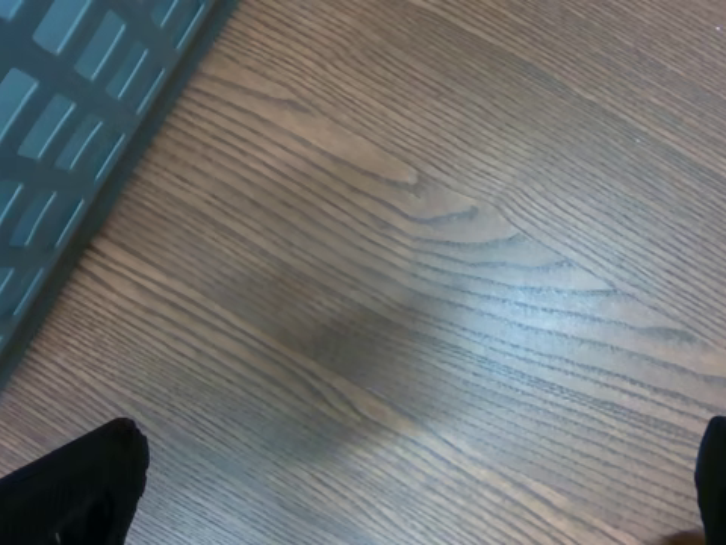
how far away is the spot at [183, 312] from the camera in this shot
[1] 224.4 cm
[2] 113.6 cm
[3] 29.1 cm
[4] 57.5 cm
[3] 29.1 cm
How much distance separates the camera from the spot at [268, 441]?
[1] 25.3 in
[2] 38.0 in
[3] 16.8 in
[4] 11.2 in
[4] 11.2 in
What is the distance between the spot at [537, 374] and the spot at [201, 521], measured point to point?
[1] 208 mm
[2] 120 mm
[1] 208 mm
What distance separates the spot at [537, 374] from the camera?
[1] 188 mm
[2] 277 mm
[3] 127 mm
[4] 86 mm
[2] 277 mm
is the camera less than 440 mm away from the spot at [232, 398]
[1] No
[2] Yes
[2] Yes
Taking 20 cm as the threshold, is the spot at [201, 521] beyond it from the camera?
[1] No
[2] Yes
[2] Yes
